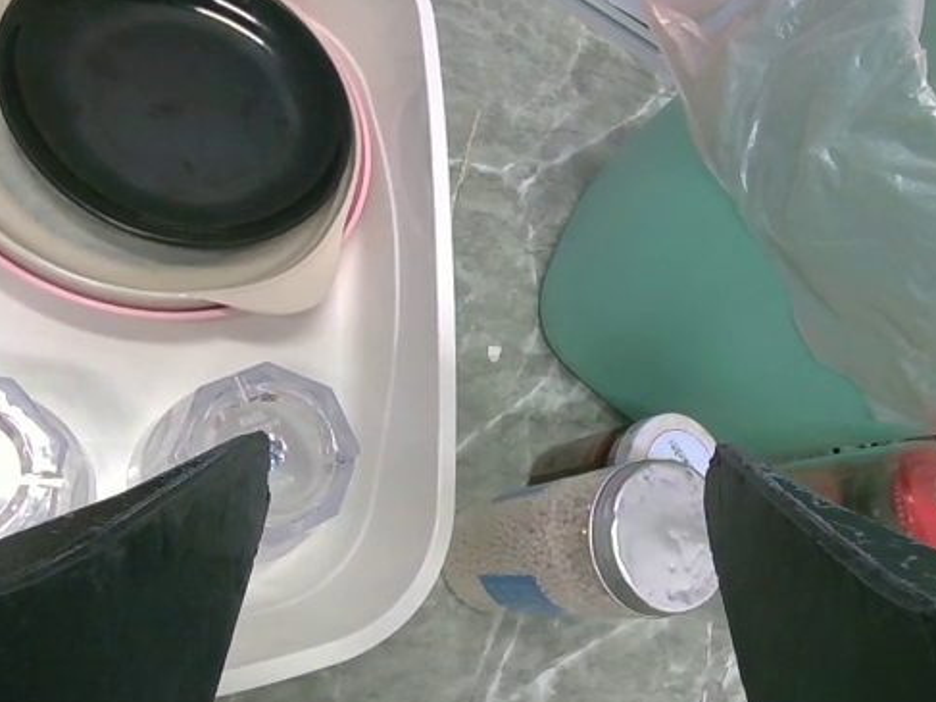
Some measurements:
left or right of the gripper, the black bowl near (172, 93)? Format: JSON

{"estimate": "left"}

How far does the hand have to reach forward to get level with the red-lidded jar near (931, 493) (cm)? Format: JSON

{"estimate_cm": 11.1}

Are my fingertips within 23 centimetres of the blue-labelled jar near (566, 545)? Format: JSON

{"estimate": true}

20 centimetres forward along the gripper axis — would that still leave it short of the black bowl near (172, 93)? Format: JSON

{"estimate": true}

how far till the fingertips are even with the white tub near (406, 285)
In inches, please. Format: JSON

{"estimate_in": 7.0}

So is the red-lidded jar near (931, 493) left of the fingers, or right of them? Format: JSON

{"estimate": "right"}

